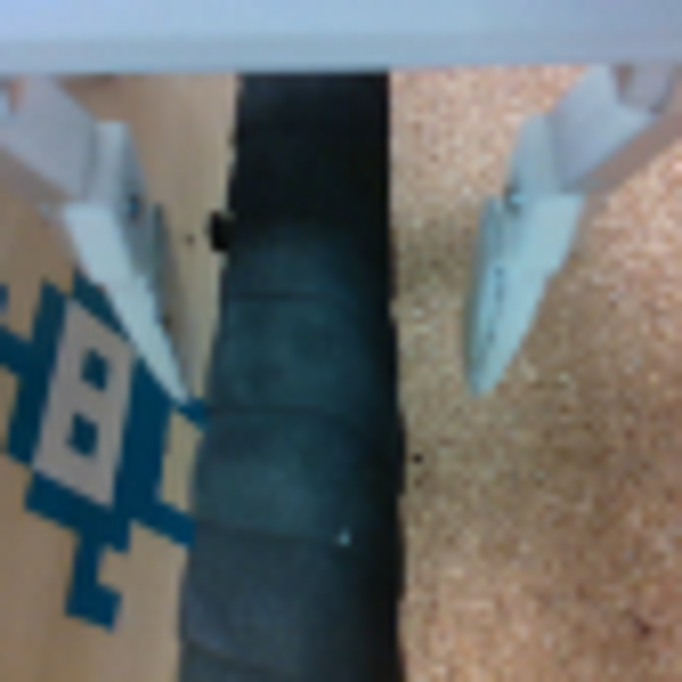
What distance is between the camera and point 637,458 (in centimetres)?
25.1

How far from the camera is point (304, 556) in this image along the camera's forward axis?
0.110 metres

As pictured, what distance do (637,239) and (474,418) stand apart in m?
0.080

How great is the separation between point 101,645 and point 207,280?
0.105 m

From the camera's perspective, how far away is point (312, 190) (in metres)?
0.144

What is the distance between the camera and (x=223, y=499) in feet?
0.384

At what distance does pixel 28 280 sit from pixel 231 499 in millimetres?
92

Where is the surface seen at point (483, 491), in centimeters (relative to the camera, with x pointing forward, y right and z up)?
(26.5, 4.1, -4.6)

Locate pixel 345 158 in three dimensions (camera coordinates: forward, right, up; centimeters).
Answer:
(14.8, -0.1, 3.2)

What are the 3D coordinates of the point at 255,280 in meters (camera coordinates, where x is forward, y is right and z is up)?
(0.136, -0.015, 0.010)

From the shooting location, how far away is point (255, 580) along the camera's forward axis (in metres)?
0.109

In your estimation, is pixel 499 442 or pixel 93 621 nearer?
pixel 93 621

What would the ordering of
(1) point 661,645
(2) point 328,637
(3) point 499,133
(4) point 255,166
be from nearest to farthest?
(2) point 328,637 < (4) point 255,166 < (1) point 661,645 < (3) point 499,133

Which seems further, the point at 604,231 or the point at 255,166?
the point at 604,231

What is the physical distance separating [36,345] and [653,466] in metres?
0.171

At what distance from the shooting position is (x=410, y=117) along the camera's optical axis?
349mm

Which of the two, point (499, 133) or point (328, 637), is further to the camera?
point (499, 133)

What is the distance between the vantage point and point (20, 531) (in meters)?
0.171

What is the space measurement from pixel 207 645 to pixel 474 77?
287 millimetres

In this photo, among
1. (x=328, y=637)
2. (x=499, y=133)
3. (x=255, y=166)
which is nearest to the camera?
(x=328, y=637)

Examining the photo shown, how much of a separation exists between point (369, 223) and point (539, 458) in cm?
14.3

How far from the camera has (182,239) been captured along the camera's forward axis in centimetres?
24.1

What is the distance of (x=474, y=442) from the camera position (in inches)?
10.77
